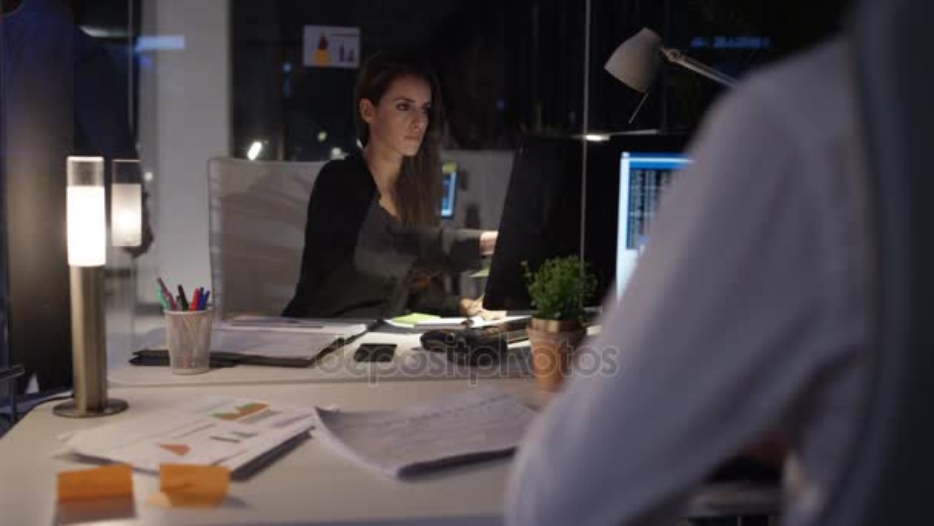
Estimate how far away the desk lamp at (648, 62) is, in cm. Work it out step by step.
Edge pixels: (628, 119), (735, 79)
Physical span ≈ 24.6 cm
Span in the image = √((735 - 628)² + (119 - 79)²) = 114 px
Focal length ≈ 840 px
Depth = focal length · physical span / span in the image = 840 · 24.6 / 114 = 181.3 cm
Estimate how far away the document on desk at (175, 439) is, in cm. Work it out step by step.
Edge pixels: (75, 433), (306, 433)
Physical span ≈ 31.5 cm
Span in the image = 306 - 75 = 231 px
Depth = focal length · physical span / span in the image = 840 · 31.5 / 231 = 114.5 cm
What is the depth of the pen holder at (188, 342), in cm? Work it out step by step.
Edge pixels: (188, 310), (188, 374)
Physical span ≈ 11.9 cm
Span in the image = 374 - 310 = 64 px
Depth = focal length · physical span / span in the image = 840 · 11.9 / 64 = 156.2 cm
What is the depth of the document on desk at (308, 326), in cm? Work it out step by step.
Edge pixels: (222, 322), (372, 327)
Physical span ≈ 34.9 cm
Span in the image = √((372 - 222)² + (327 - 322)²) = 150 px
Depth = focal length · physical span / span in the image = 840 · 34.9 / 150 = 195.4 cm
